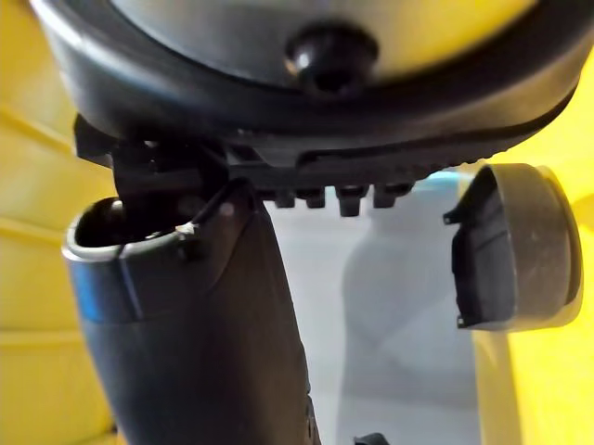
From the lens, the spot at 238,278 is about 7 cm away.
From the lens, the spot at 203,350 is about 6 cm away.
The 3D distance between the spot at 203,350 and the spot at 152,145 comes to 5 cm.
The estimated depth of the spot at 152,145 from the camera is 7 cm.
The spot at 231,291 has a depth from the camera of 6 cm.
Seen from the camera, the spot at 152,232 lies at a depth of 7 cm.
